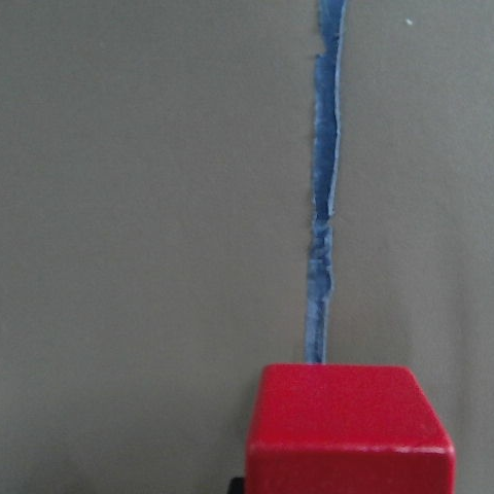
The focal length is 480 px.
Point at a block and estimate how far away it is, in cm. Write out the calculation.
Pixel: (338, 429)
Edge pixels: (250, 429), (444, 429)
Apparent size = 444 - 250 = 194 px
Actual size ≈ 4.5 cm
Depth = focal length · actual size / apparent size = 480 · 4.5 / 194 = 11.1 cm
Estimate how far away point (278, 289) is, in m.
0.167
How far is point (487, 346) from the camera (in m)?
0.170
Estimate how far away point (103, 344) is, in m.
0.168
